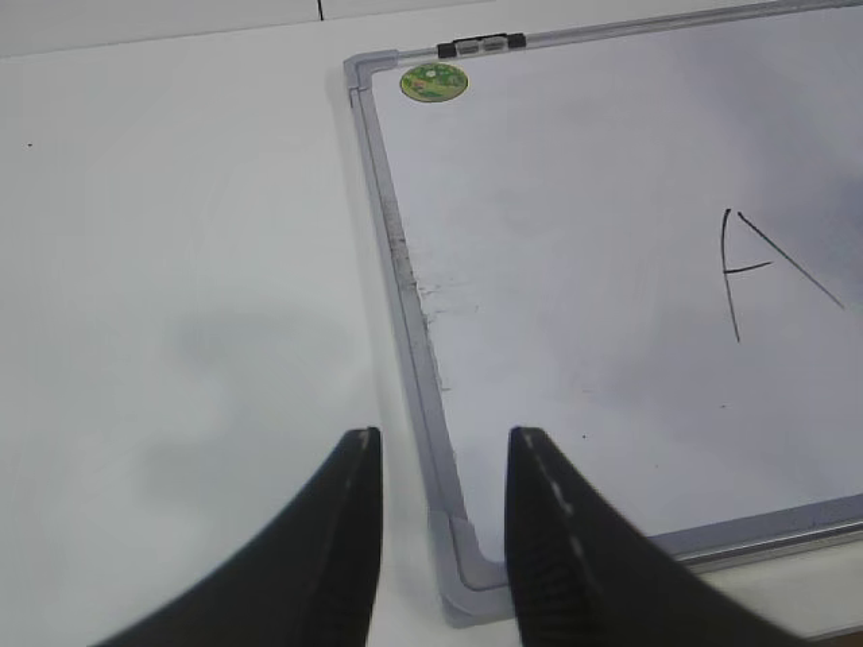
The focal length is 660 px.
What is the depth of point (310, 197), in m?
0.460
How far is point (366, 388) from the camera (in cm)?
35.9
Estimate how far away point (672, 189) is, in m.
0.441
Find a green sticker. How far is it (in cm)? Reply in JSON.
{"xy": [433, 81], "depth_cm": 53.3}
